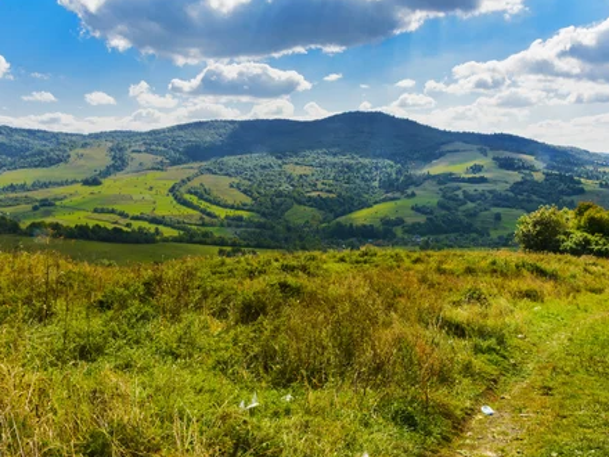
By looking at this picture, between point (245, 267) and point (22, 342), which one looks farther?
point (245, 267)

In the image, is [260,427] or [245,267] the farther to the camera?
[245,267]

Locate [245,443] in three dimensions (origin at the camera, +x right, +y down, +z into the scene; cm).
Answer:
(-70, 262, 524)

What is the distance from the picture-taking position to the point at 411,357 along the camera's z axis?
26.7ft

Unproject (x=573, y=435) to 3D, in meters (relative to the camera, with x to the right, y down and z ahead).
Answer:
(4.08, 3.14, 6.20)

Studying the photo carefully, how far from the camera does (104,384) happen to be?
5.48 metres

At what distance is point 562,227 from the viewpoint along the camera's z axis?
150 feet

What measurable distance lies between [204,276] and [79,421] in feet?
27.9

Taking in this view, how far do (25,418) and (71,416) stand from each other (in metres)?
0.39

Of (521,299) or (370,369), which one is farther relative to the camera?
(521,299)

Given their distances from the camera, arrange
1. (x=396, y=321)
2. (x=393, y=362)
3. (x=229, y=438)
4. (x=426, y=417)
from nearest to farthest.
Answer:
(x=229, y=438)
(x=426, y=417)
(x=393, y=362)
(x=396, y=321)

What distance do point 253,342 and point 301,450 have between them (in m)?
3.51

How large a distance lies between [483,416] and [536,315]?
28.7 ft

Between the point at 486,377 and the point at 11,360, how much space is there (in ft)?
27.5

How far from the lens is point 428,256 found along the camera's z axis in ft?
81.8

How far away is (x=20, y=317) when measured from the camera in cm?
807

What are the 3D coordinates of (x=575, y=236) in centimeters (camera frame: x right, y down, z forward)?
(2837, 83, 4333)

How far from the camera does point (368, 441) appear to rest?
5.67 meters

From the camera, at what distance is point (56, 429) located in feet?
14.6

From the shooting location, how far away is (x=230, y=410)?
554 centimetres

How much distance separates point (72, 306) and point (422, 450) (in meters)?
7.56

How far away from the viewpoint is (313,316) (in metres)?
9.45

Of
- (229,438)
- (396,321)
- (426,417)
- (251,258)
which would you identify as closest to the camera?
(229,438)
